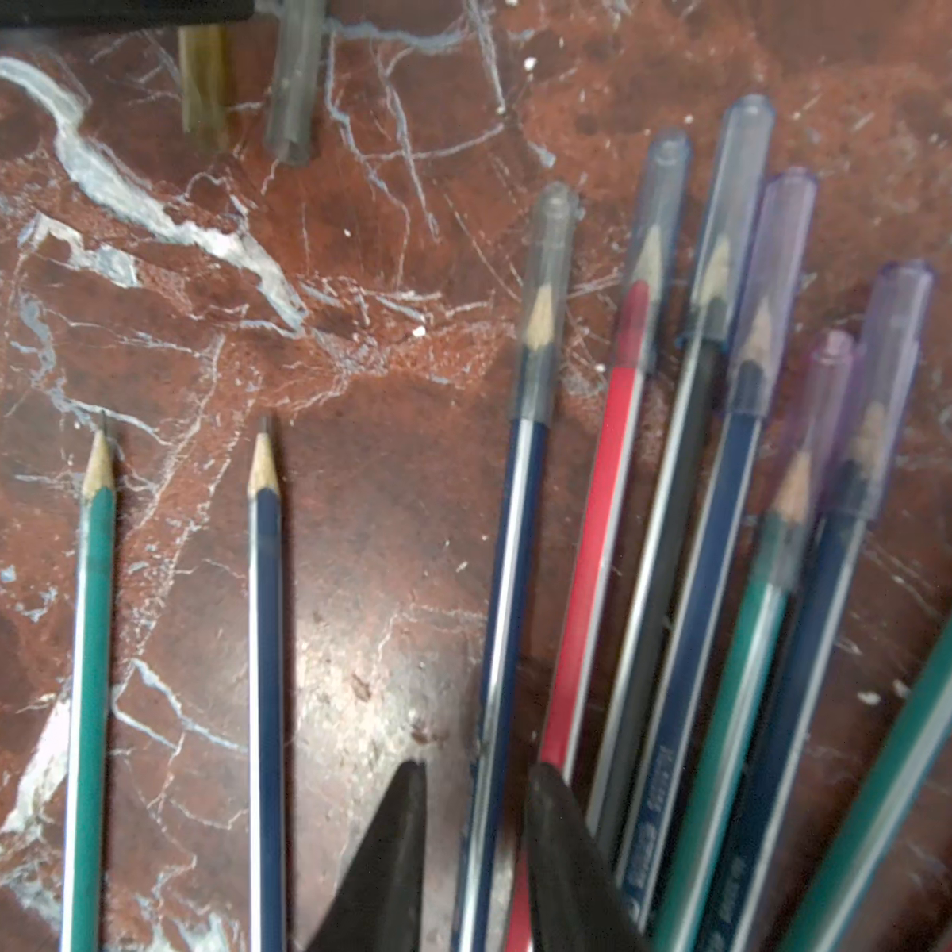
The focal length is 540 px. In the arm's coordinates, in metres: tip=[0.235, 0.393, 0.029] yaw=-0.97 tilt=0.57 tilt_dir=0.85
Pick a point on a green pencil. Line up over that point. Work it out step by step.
Green pencil: pixel (873, 821)
Where the gripper would land: (487, 755)
Gap right in the image ≈ 0.071 m
Gap up in the image ≈ -0.006 m
Image right, in the arm's axes = (cos(yaw), sin(yaw)) = (cos(-0.97), sin(-0.97)) = (0.565, -0.825)
Image up, in the arm's axes = (-sin(yaw), cos(yaw)) = (0.825, 0.565)
Move = gap right × image right + gap up × image up = 0.071 × (0.565, -0.825) + (-0.006) × (0.825, 0.565) = (0.035, -0.062) m
Goal = tip + move = (0.235, 0.393) + (0.035, -0.062) = (0.270, 0.331) m
Length of the move = √(0.035² + (-0.062)²) = 0.071 m
Already lined up (within 0.02 m)? 0.071 ≥ 0.02, so no
